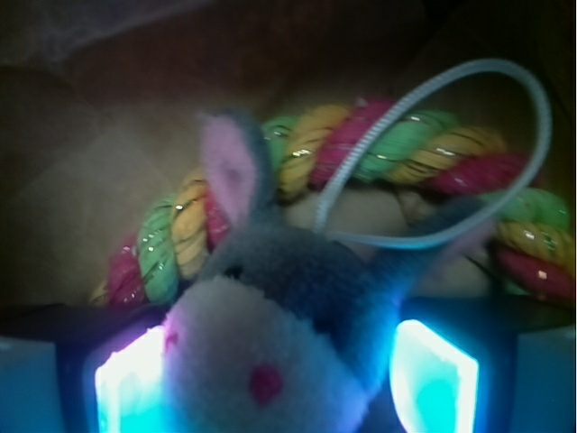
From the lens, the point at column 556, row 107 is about 7.7 cm away.
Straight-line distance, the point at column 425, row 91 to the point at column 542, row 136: 3.7 cm.
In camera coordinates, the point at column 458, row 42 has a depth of 7.9 cm.
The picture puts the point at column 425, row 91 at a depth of 7.9 cm.
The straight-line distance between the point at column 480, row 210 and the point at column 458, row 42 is 5.1 cm.
